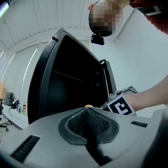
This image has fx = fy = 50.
Comparing how far the open fridge door at (108, 79) and the spot at (126, 73) are from the camera, the nearer is the open fridge door at (108, 79).
Of the spot at (58, 47) and the spot at (123, 91), the camera is closer to the spot at (58, 47).
Between the spot at (123, 68) and the spot at (123, 47), the one lying at greater depth is the spot at (123, 47).
The distance from the camera to the spot at (115, 74) is 95 centimetres.
The distance from the camera to the spot at (129, 77) is 96 centimetres.
